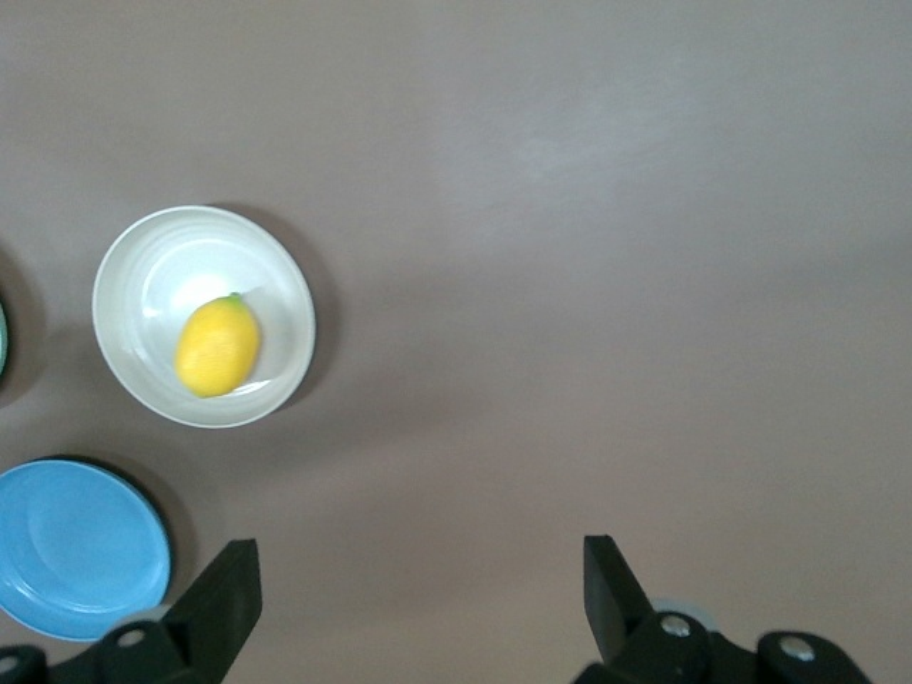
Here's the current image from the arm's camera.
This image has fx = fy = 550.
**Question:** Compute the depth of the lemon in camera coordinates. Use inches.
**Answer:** Roughly 17.5 inches from the viewpoint.

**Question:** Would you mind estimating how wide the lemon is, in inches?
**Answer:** 3.1 inches or so.

